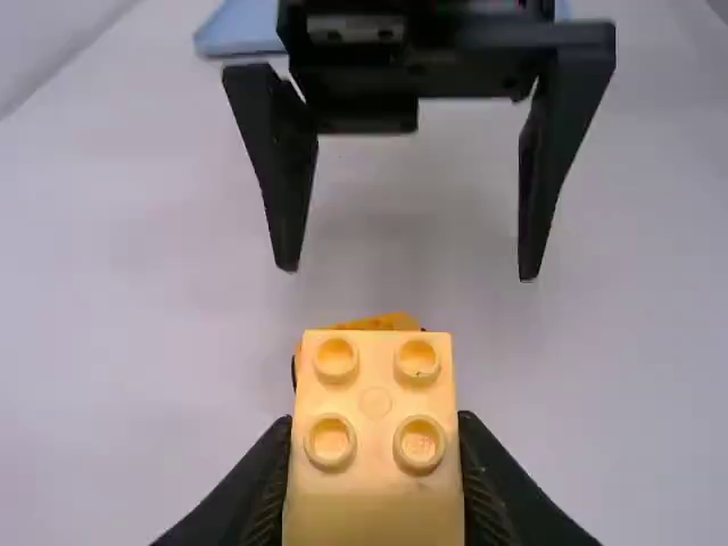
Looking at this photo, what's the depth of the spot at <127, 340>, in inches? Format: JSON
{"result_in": 9.5}
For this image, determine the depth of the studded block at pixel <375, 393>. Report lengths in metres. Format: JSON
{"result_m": 0.087}
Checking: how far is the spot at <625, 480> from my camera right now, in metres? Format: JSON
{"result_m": 0.171}
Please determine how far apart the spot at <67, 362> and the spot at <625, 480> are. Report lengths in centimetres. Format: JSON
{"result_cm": 27.3}
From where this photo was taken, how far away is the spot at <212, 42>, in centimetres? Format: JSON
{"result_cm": 46.3}
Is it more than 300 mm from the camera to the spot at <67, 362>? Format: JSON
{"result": false}
